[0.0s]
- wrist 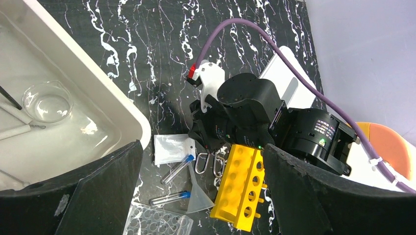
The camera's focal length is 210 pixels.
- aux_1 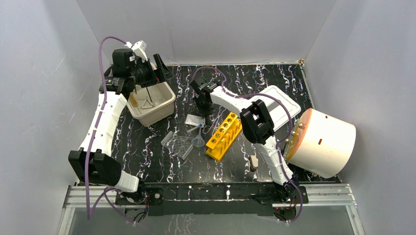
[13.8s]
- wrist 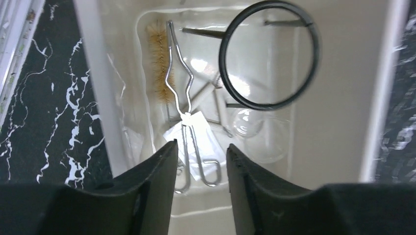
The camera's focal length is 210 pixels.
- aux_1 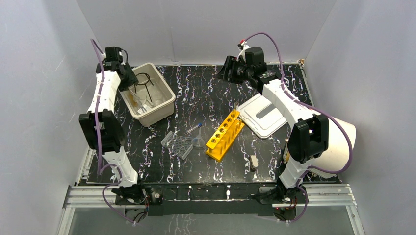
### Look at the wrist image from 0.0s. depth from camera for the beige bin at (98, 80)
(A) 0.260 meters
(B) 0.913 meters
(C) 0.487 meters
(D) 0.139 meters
A

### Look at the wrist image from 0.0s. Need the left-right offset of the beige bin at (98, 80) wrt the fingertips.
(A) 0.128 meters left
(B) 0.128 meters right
A

